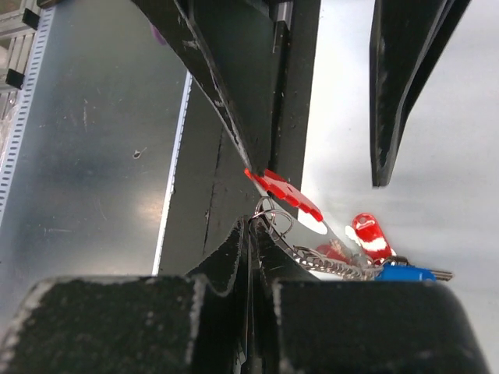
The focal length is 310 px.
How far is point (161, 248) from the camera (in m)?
0.373
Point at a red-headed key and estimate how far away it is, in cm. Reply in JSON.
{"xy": [373, 241], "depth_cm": 28.2}
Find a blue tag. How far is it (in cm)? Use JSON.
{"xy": [392, 272], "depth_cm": 26.5}
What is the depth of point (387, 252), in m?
0.276
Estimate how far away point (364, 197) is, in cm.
29.7
